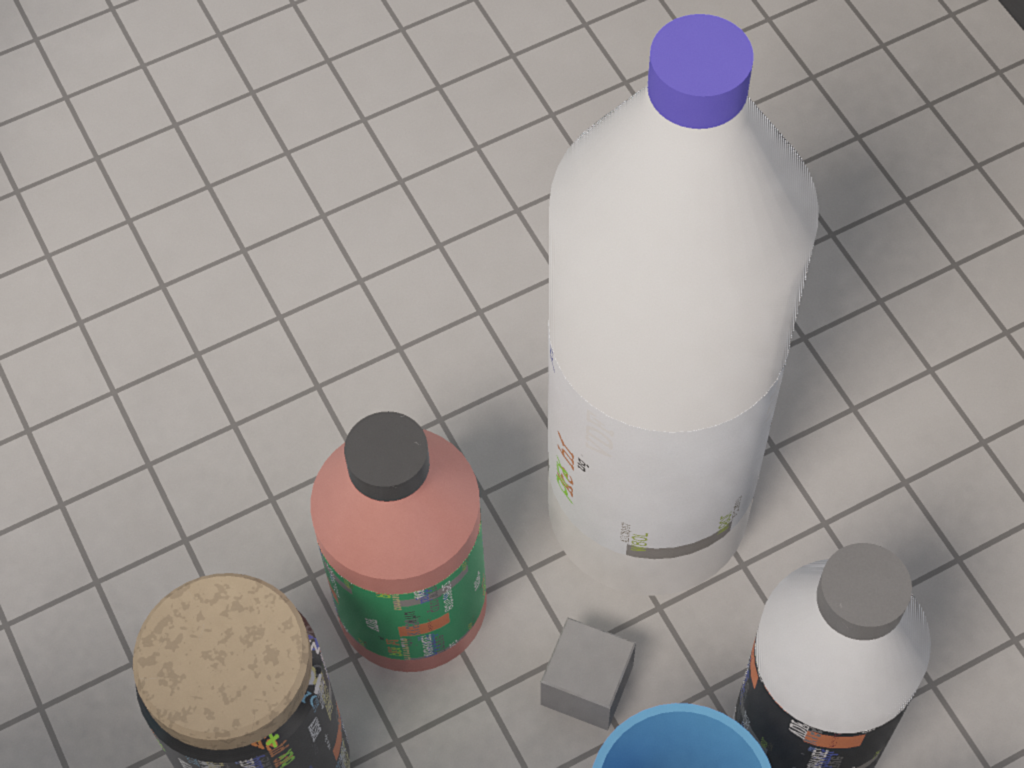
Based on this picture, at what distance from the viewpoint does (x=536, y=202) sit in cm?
88.5

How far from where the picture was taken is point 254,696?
2.065ft

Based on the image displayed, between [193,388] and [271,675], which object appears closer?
[271,675]

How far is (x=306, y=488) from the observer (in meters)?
0.816

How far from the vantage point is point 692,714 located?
2.155 feet

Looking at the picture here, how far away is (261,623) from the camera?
0.642 metres

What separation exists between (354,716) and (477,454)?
13.0cm

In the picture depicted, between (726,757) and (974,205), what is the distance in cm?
33.5

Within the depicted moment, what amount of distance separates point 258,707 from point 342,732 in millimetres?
101

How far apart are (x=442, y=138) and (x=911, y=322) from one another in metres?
0.242

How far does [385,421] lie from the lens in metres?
0.665

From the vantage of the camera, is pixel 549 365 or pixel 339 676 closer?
pixel 549 365

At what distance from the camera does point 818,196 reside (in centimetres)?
88.4

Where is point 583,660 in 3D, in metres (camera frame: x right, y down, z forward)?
(0.029, 0.111, 0.745)

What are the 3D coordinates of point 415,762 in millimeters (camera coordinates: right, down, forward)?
(-39, 155, 757)

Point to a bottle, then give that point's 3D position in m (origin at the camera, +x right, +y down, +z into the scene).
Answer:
[401,543], at (-0.040, 0.058, 0.677)

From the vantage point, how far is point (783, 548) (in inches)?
31.45

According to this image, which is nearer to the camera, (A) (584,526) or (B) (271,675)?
(B) (271,675)
